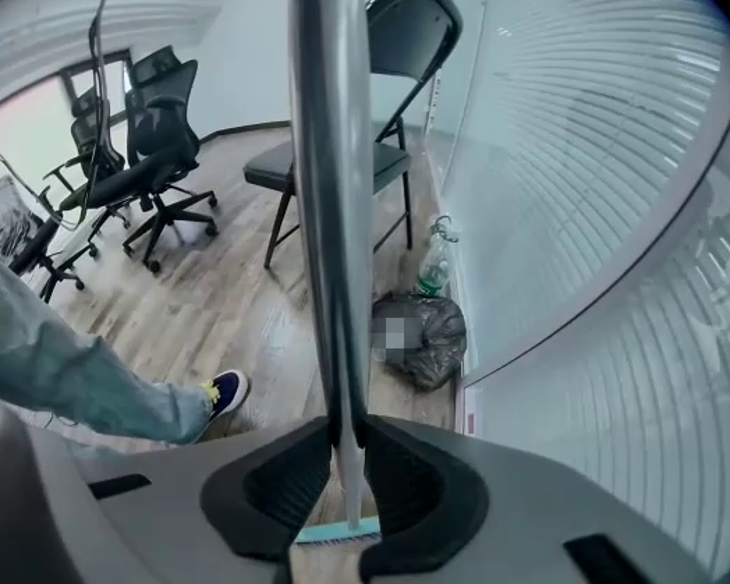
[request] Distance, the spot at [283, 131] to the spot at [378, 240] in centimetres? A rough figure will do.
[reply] ~274 centimetres
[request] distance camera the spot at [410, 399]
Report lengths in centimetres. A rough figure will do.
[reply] ~56 centimetres
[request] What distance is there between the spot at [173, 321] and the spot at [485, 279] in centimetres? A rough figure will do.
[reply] ~114 centimetres
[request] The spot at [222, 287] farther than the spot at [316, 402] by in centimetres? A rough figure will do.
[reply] ~23 centimetres
